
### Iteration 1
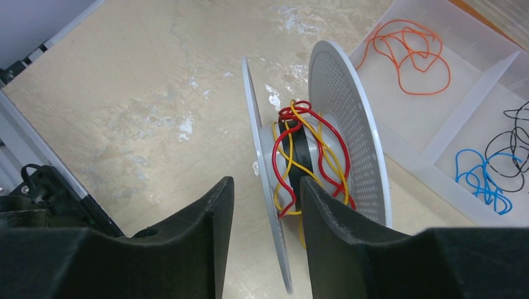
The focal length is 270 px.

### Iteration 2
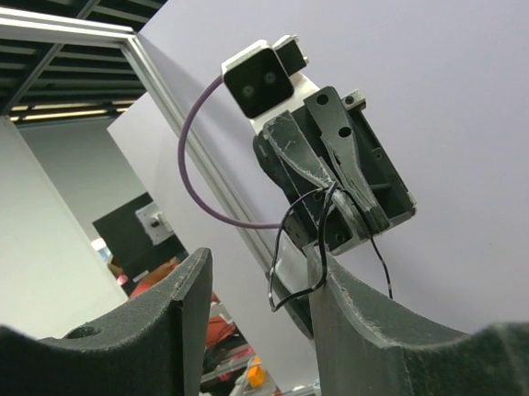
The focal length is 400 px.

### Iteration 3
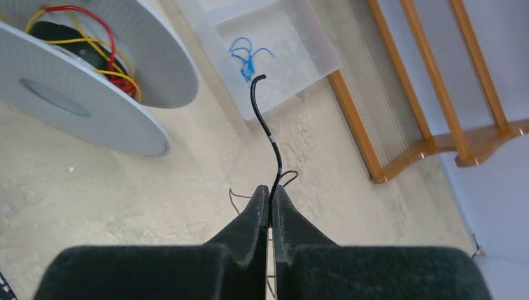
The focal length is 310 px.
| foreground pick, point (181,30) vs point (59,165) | Point (59,165). |
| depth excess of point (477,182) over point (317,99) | 115 millimeters. |
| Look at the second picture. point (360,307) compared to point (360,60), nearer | Point (360,307). |
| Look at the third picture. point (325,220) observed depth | 491 millimeters. |
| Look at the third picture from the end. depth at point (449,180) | 280 millimeters. |
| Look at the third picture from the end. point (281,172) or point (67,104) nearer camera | Point (281,172). |
